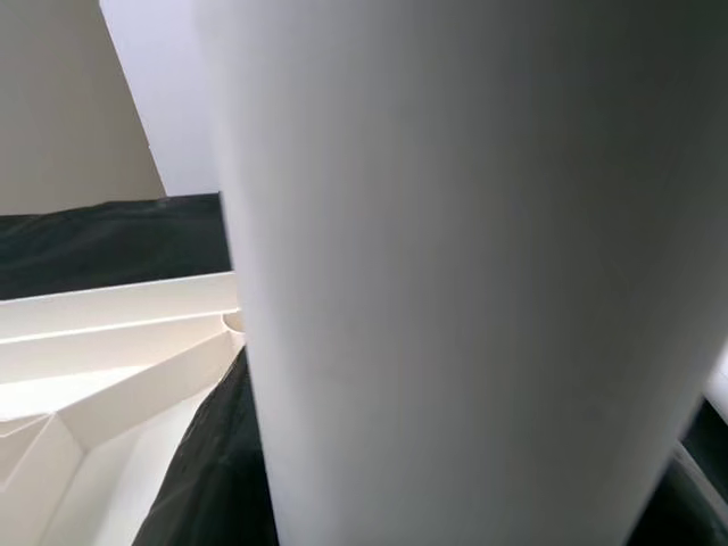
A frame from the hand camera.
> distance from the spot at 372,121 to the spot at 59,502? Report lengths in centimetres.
The 3D distance between the spot at 372,121 and the spot at 59,502 comes to 32.1 cm.
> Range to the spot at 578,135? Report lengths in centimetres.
Along the camera's viewing axis, the spot at 578,135 is 4.4 cm out.
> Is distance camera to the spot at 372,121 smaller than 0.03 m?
No
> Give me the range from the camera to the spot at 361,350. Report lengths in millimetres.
The camera is separated from the spot at 361,350 by 55 mm.
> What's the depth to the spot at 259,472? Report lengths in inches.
In camera coordinates, the spot at 259,472 has a depth of 2.7 in.
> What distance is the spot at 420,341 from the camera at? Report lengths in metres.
In camera coordinates, the spot at 420,341 has a depth of 0.053 m.
